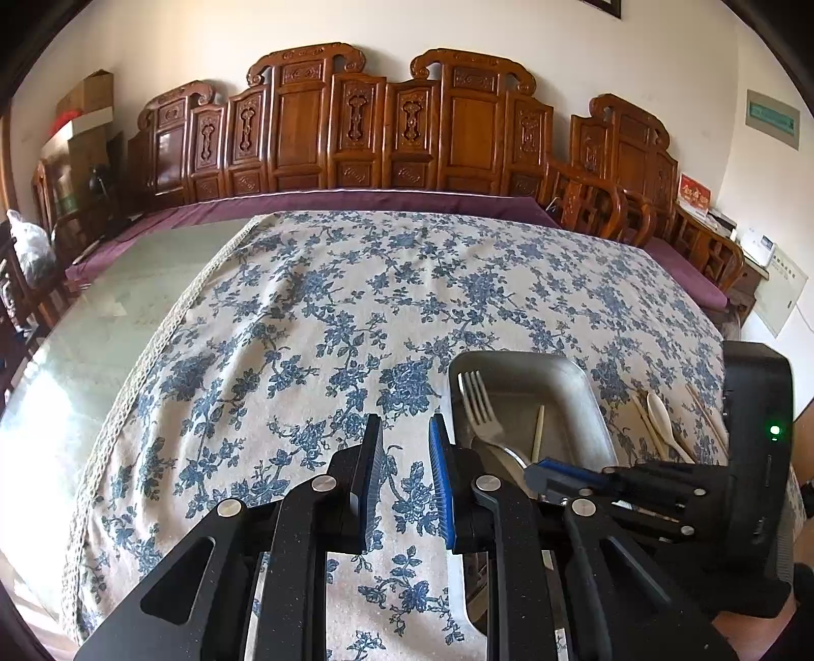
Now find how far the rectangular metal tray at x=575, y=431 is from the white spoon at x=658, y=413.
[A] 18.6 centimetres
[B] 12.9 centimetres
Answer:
B
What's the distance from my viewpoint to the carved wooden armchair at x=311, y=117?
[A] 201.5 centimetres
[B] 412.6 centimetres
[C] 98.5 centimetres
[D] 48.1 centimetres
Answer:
C
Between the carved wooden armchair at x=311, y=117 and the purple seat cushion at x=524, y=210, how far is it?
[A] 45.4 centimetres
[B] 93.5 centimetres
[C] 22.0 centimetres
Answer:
B
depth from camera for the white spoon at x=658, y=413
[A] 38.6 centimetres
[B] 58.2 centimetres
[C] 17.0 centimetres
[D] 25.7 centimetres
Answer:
D
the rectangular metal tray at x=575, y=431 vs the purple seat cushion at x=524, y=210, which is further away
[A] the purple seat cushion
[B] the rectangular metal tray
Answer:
A
